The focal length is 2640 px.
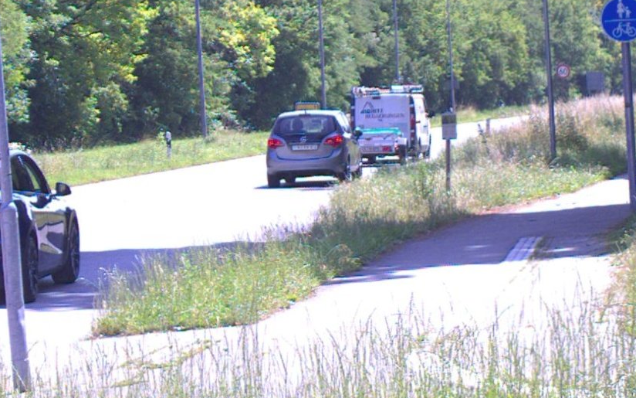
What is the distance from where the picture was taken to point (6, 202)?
86.3 ft

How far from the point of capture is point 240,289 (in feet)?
73.7

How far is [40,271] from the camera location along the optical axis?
87.4ft

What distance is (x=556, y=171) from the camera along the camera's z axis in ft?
153

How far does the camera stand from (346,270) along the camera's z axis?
26453 mm

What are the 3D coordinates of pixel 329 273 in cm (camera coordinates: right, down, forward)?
(11, 71, 2511)

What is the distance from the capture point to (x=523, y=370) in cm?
1064

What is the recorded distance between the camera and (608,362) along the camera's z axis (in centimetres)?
948

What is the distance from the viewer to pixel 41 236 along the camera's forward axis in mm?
26693

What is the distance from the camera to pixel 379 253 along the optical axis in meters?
28.4

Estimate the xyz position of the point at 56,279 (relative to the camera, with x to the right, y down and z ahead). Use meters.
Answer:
(-2.97, 0.91, 29.97)
